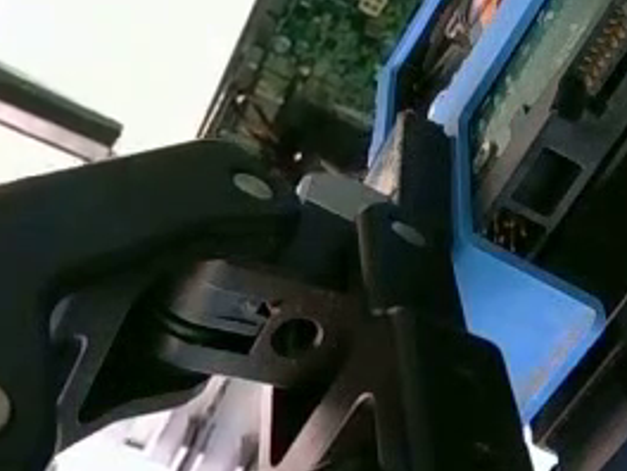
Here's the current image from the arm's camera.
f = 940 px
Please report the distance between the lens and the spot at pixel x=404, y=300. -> about 10.5cm
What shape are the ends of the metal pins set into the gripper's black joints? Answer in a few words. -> Round
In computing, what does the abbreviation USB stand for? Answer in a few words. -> Universal Serial Bus
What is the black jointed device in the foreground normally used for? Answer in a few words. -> Gripping and holding objects
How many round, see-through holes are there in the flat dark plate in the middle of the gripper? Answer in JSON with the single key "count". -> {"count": 1}
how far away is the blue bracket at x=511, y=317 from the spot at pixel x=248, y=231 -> about 4.5cm
